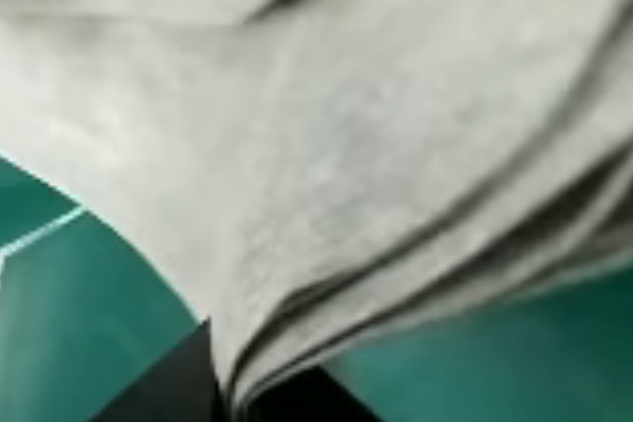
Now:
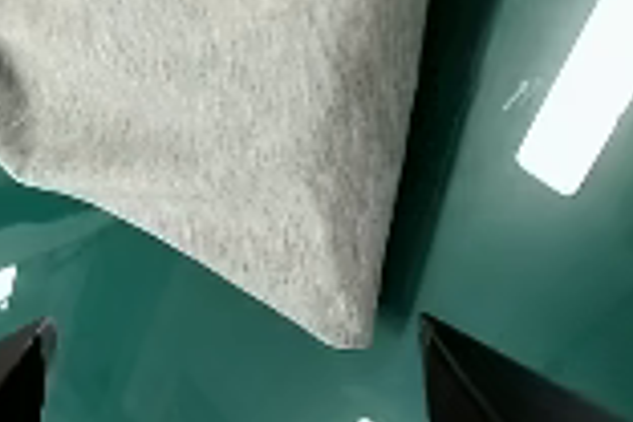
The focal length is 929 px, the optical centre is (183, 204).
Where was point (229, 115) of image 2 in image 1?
[14, 44]
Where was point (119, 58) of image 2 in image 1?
out of view
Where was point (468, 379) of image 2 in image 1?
on the gripper
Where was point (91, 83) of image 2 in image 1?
out of view
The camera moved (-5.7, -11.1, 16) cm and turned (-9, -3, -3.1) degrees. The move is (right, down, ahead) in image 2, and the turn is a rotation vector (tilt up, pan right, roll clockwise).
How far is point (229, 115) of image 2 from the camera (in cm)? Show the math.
Match in image 1: (14, 44)
Lens distortion: small
With the camera's turn undone = (14, 44) rotated by (9, 3, 3.1) degrees = (71, -118)
Shift in y = -118 - 115 = -233 px
Pixels from centre = -118 - 204 = -322 px
Depth = (focal length * move down - pixels from centre * move ahead) / shift = (929 * (-11.1) - (-322) * 16) / (-233) = (-10311.9 - (-5152)) / (-233) = -5159.9 / (-233) = 22.1 cm
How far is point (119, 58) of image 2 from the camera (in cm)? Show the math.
Match in image 1: out of view, so can't triangulate
Estimated depth: about 25.4 cm
